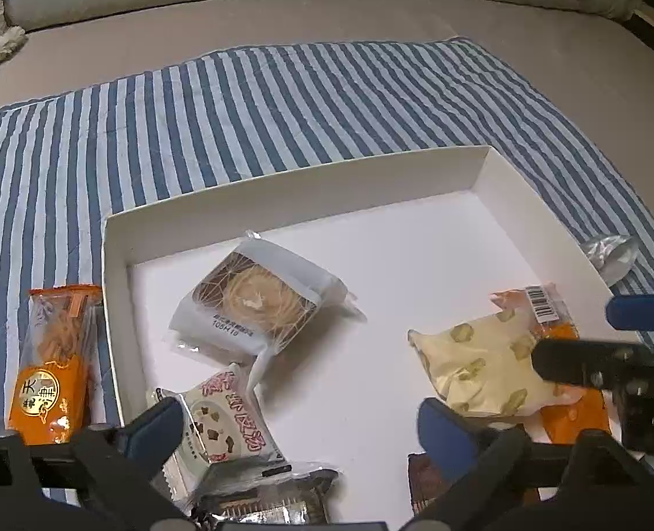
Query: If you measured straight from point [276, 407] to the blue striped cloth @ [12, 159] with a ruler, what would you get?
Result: 37.2 centimeters
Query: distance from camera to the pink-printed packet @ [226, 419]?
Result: 21.0 centimeters
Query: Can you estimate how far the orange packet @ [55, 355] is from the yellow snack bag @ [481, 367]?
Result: 25.6 centimeters
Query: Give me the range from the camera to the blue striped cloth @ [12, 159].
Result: 35.3 centimeters
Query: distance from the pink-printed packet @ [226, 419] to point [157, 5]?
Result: 78.0 centimeters
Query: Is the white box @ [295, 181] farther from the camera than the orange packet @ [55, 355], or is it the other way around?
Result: The white box
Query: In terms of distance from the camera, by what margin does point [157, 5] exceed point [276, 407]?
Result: 42.4 centimeters
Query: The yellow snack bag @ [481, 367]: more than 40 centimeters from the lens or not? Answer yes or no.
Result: No
